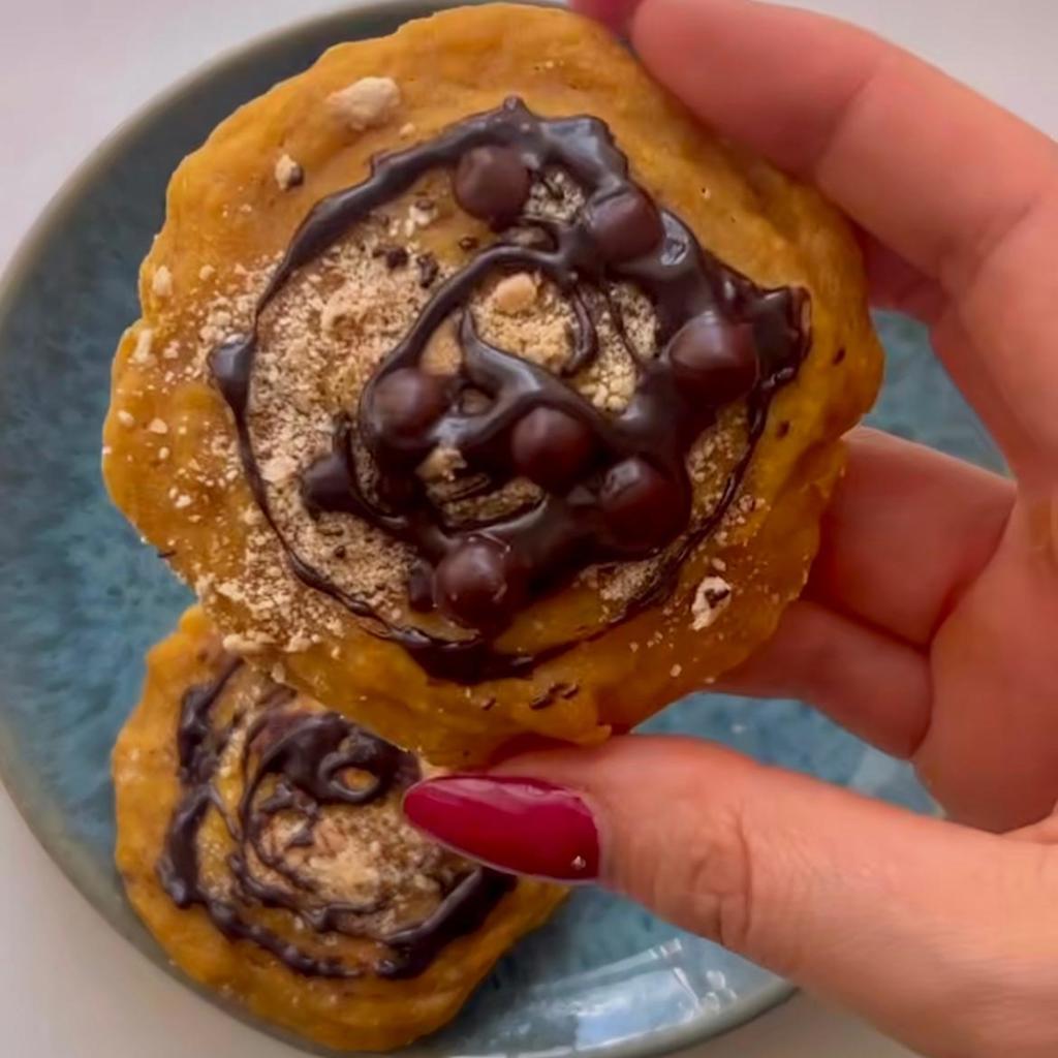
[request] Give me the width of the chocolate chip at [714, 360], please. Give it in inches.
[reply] ~0.4 in
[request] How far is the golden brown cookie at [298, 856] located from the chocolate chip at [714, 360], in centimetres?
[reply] ~12.1 cm
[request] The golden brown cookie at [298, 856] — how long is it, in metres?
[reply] ~0.066 m
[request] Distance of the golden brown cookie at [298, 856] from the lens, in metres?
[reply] ~0.359 m
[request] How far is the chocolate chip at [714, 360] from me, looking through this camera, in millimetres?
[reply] ~276 mm
